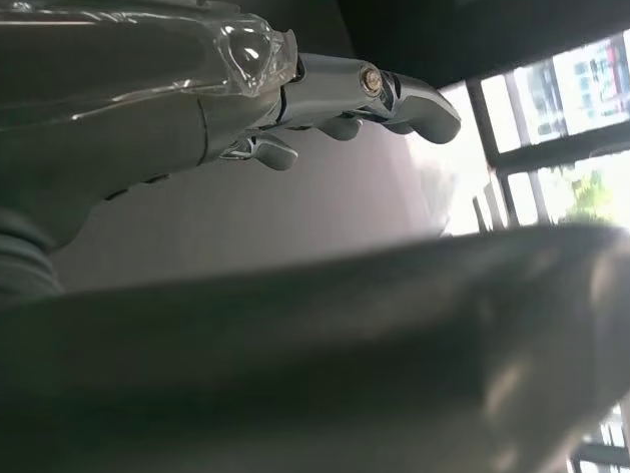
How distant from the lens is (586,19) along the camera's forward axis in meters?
0.255

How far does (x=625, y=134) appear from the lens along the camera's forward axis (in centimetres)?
195.3

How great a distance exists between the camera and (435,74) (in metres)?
0.320

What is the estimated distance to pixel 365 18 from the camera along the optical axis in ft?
1.091

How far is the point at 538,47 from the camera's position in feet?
0.903
